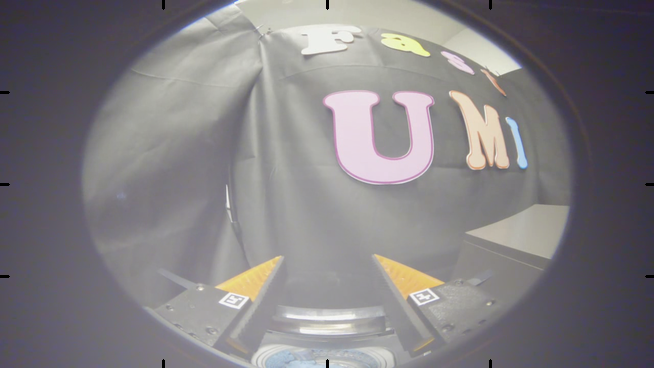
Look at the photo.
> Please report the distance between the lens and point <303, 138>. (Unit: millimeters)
416 millimeters
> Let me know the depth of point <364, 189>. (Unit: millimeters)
414 millimeters
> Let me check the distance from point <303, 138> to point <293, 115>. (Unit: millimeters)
87 millimeters
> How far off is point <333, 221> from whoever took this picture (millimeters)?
429 millimeters
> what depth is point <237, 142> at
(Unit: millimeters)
365 millimeters
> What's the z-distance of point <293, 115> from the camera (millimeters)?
412 millimeters
